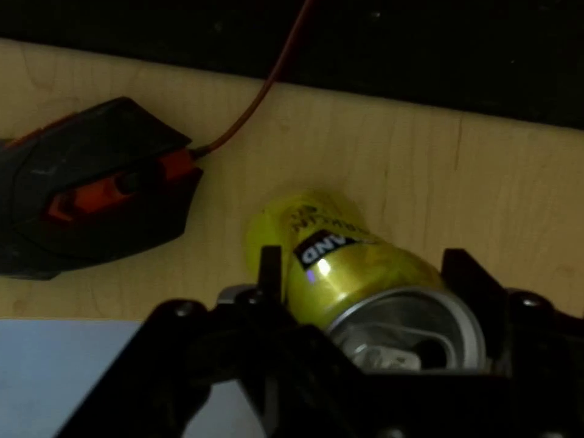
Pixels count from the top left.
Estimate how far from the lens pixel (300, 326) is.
4.0 inches
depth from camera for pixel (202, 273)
8.8 inches
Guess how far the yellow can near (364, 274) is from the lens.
5.2 inches
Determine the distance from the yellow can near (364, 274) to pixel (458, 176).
4.9 inches
